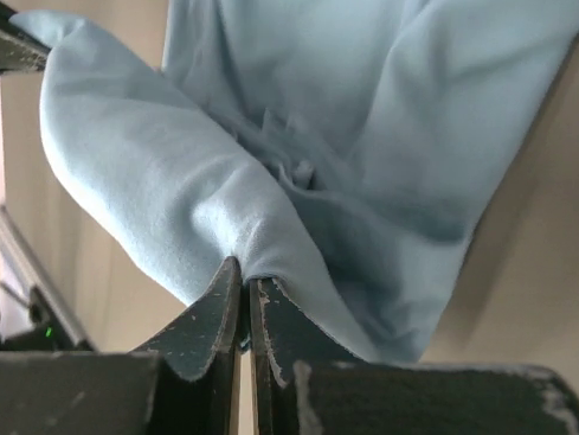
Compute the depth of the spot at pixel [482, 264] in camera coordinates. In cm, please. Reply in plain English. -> The camera is 20 cm from the spot at pixel [482, 264].
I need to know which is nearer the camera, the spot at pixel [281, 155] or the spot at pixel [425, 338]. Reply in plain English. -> The spot at pixel [425, 338] is closer.
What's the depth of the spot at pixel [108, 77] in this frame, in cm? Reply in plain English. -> 22 cm from the camera.
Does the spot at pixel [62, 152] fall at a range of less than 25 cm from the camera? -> Yes
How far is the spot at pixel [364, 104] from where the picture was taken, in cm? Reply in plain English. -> It's roughly 22 cm from the lens.
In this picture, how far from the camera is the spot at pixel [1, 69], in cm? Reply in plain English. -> The camera is 25 cm from the spot at pixel [1, 69].
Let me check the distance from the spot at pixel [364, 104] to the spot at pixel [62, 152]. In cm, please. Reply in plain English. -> Around 14 cm, point to point.
